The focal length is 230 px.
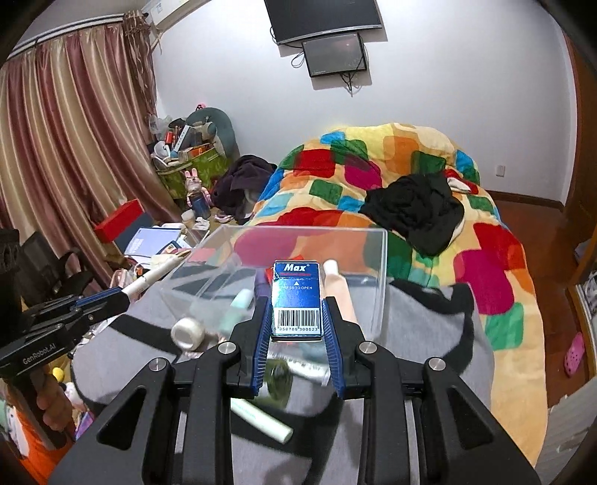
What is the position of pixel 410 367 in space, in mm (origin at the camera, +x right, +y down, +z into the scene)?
(43, 44, 68)

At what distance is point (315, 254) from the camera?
0.33 metres

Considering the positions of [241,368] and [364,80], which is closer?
[241,368]

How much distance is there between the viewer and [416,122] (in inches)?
50.48

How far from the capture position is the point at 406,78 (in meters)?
1.10

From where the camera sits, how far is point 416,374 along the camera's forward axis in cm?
6.4

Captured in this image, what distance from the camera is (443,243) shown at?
1.587 feet

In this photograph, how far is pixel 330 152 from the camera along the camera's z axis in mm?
799

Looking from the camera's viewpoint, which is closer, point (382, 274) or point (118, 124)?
point (382, 274)

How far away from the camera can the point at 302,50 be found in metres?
1.18

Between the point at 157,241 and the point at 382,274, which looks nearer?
the point at 382,274

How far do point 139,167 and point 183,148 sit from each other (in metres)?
0.41

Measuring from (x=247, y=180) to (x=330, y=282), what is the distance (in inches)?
31.92

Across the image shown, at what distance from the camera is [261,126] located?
5.519 ft

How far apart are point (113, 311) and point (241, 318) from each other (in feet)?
0.39

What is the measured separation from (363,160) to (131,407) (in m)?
0.87

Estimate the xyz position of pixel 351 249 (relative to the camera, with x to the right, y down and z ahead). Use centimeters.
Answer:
(7.9, 0.3, 30.8)
